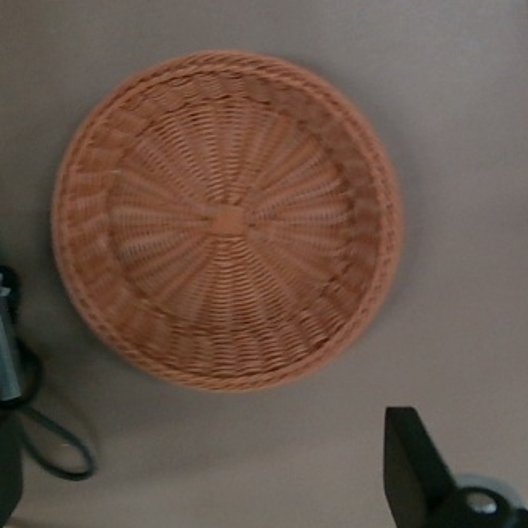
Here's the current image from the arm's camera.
The real width of the basket is roughly 29.1 cm.
The distance from the camera to the basket is 56.5 cm.
